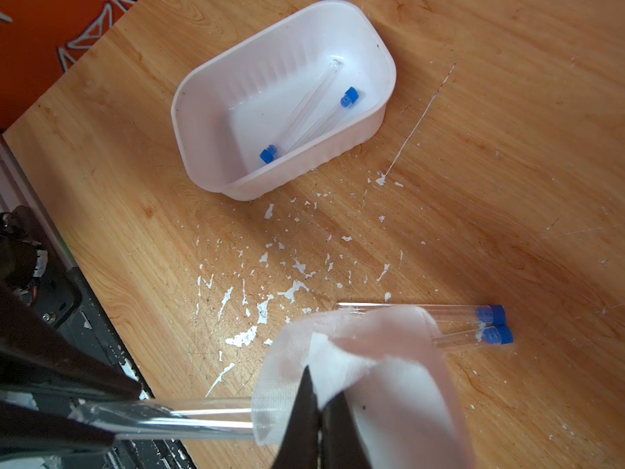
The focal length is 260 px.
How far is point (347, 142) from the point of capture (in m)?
0.292

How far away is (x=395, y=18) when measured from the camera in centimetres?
35.9

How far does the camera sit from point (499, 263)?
260 millimetres

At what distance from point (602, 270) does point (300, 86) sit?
0.386 metres

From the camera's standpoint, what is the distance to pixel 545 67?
0.297 meters

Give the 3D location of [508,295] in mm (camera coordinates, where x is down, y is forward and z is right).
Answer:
(56, 252, 192)

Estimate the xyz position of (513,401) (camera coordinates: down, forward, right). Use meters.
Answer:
(0.139, 0.233, 0.181)

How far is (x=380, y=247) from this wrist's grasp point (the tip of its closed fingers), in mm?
209

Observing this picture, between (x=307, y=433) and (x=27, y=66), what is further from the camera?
(x=27, y=66)

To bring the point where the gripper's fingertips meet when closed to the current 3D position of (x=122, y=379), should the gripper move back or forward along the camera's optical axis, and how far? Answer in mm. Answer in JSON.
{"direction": "forward", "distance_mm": 35}

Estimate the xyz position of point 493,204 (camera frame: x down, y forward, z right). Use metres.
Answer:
(-0.031, 0.274, 0.194)

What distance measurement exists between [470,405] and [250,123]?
390 mm

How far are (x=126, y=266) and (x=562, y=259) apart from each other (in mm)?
501

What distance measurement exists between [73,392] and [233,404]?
69 millimetres

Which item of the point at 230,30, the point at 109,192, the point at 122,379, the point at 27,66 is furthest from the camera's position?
the point at 27,66

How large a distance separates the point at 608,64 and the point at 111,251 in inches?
25.43

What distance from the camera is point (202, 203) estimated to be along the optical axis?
354mm

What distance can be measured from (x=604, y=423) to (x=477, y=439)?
102 mm

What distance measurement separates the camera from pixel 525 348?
0.240 m

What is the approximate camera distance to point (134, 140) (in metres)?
0.408

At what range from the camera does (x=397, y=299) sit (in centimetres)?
27.3

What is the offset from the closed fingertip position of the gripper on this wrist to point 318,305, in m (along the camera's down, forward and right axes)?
(0.024, 0.193, 0.003)

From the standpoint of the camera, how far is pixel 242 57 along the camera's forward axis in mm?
326

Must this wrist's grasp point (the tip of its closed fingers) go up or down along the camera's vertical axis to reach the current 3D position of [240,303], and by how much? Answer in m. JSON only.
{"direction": "down", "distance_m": 0.026}

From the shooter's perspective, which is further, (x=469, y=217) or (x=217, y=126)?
(x=217, y=126)

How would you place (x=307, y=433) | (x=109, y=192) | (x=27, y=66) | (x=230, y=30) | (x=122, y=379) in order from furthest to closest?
(x=27, y=66) > (x=230, y=30) > (x=109, y=192) > (x=122, y=379) > (x=307, y=433)

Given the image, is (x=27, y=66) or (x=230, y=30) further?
(x=27, y=66)
